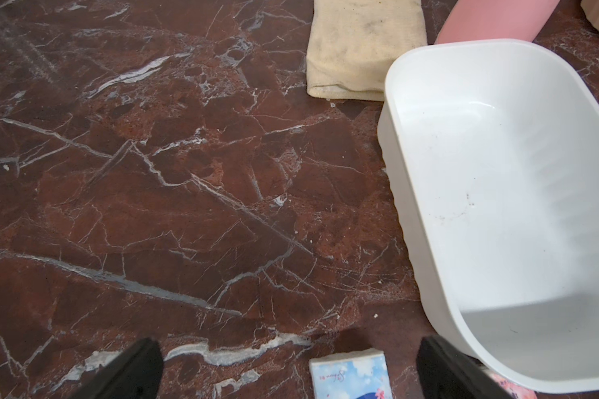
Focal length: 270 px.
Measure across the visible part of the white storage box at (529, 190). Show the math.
Actual size: about 24.7 cm
Edge pixels: (489, 40), (582, 390)
Size in the image = sqrt((582 - 489)^2 + (390 - 40)^2) = 362 px
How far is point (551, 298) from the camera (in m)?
0.220
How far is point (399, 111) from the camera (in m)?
0.285
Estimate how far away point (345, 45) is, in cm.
31.9
